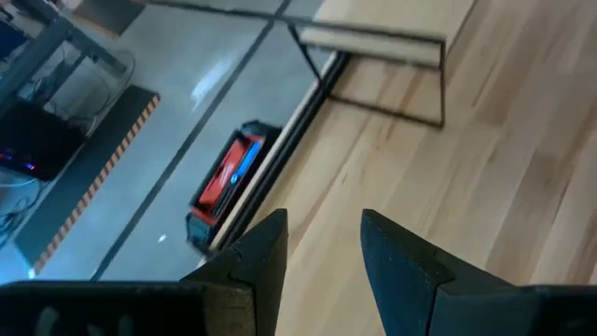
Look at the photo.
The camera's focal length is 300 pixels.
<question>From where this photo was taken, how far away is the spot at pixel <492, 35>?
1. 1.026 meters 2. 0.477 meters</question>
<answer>2</answer>
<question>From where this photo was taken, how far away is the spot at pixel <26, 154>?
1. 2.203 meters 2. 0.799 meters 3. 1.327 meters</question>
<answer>1</answer>
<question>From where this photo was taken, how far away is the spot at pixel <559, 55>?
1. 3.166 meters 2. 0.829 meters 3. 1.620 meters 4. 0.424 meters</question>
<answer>4</answer>
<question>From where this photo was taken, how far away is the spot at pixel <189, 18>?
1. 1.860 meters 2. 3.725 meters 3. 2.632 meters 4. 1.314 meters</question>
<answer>3</answer>
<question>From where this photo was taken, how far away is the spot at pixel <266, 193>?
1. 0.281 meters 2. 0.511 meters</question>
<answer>2</answer>
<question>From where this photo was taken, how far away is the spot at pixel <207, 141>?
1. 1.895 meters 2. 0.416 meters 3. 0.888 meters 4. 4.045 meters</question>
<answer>1</answer>
